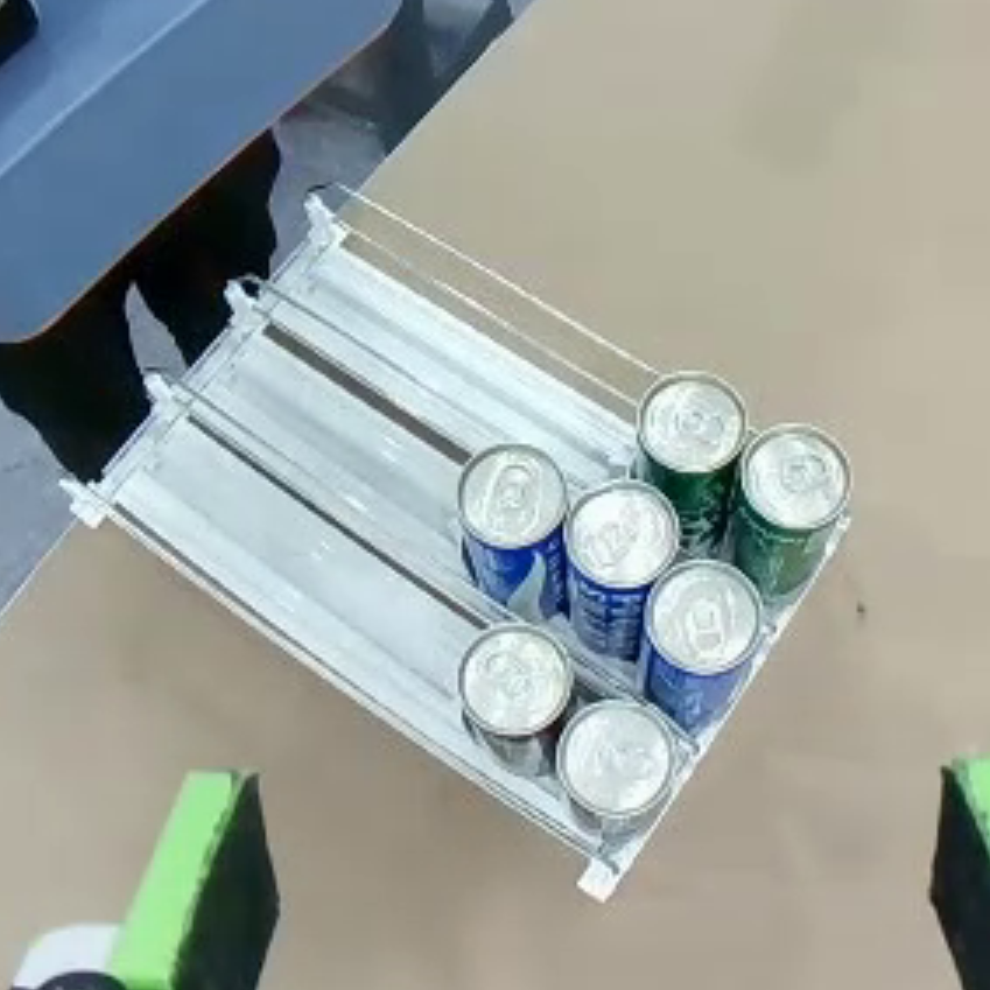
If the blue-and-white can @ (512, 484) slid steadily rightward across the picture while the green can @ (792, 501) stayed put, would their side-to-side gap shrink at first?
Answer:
yes
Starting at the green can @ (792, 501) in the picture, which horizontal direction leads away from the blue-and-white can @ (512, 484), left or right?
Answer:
right
